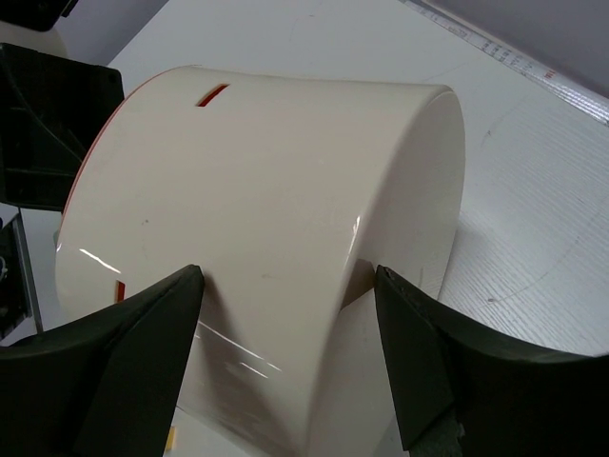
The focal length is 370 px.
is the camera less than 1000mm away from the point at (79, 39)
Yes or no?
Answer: yes
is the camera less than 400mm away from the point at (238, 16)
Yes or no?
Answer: no
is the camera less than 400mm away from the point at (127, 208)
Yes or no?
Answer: yes
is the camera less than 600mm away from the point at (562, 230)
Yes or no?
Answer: yes
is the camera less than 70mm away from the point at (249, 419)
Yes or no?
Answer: no
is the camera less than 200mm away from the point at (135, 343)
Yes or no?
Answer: yes
